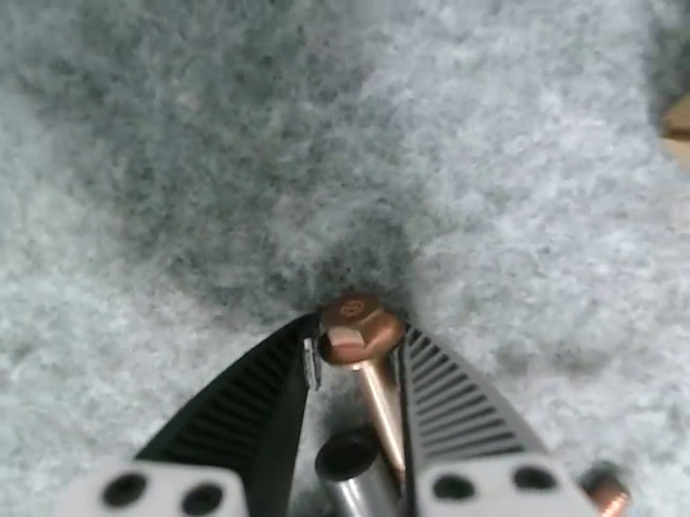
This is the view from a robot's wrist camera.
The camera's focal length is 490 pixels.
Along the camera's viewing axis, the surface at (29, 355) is 11.5 cm out.
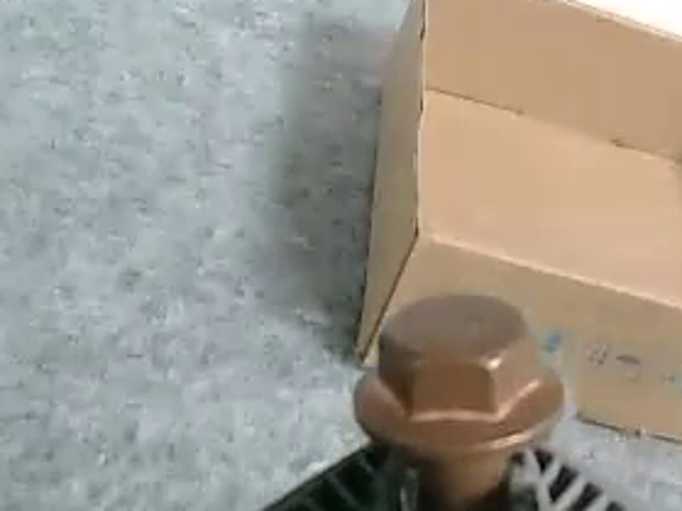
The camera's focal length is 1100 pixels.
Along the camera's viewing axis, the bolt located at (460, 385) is 11.0 cm out.
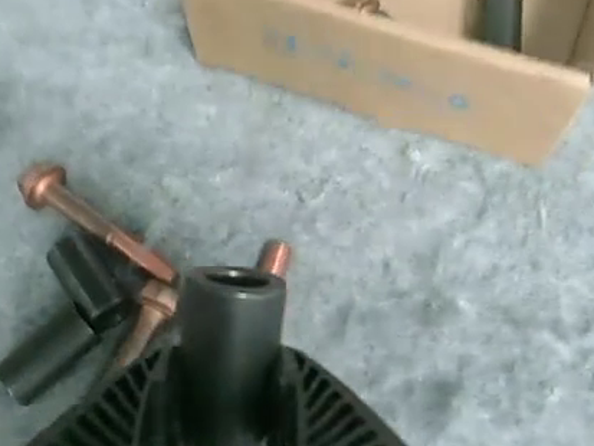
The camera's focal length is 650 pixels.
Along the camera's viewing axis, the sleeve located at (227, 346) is 11.5 cm out.
